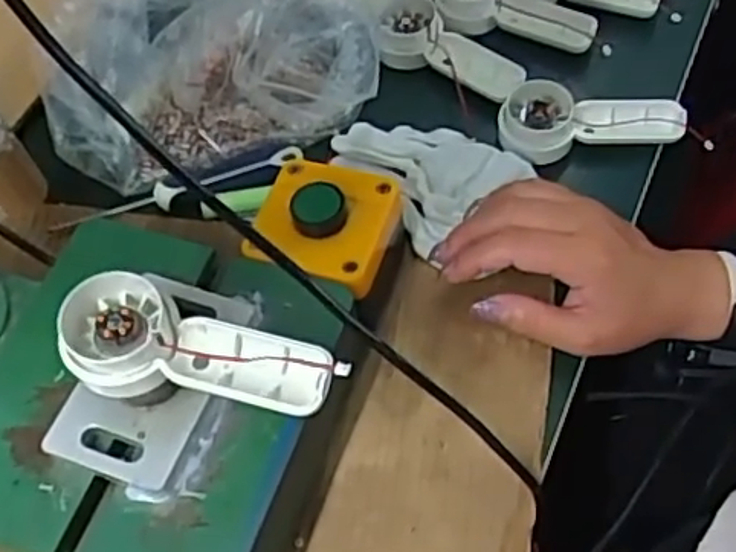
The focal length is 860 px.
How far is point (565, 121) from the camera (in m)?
0.513
